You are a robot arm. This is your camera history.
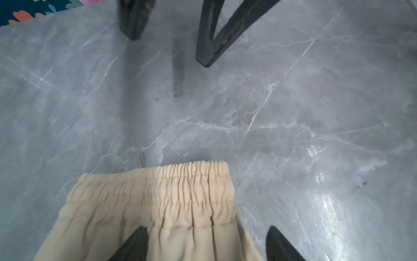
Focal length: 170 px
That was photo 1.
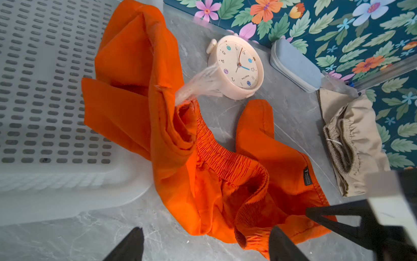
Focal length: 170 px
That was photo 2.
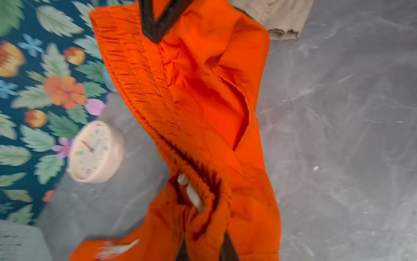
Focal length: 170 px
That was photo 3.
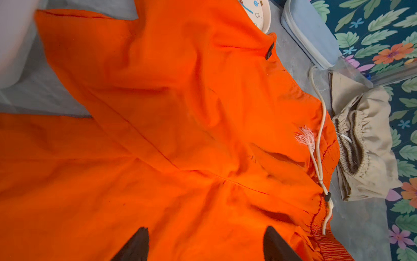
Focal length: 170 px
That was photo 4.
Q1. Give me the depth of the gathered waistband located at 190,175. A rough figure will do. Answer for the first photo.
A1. The distance between the lens and the gathered waistband located at 190,175 is 148 mm.

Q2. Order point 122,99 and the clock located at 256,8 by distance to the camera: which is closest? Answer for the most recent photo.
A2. For point 122,99 versus the clock located at 256,8, closer to the camera is point 122,99.

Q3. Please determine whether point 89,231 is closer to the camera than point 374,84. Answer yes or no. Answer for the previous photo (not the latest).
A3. no

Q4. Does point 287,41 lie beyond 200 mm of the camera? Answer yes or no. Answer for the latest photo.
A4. yes

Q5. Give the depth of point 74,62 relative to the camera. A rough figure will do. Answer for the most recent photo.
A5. The distance between the lens and point 74,62 is 181 mm.

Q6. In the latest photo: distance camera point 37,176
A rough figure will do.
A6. The depth of point 37,176 is 155 mm.

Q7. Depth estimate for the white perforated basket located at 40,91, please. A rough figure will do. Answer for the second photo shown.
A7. Relative to the camera, the white perforated basket located at 40,91 sits at a depth of 221 mm.

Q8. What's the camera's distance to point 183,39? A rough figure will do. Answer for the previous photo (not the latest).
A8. Point 183,39 lies at roughly 177 mm from the camera.

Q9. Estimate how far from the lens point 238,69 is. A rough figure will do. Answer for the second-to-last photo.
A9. Seen from the camera, point 238,69 lies at a depth of 204 mm.

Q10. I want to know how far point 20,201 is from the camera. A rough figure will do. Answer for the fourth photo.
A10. Point 20,201 appears at a camera distance of 147 mm.

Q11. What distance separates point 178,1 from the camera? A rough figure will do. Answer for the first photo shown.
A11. Point 178,1 has a depth from the camera of 259 mm.

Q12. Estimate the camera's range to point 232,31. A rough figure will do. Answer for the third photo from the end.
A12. Point 232,31 appears at a camera distance of 462 mm.

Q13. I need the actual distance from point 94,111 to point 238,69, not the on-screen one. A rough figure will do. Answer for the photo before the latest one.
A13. distance from point 94,111 to point 238,69 is roughly 441 mm

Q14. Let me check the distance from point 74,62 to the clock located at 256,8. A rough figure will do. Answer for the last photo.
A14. The real-world distance between point 74,62 and the clock located at 256,8 is approximately 291 mm.

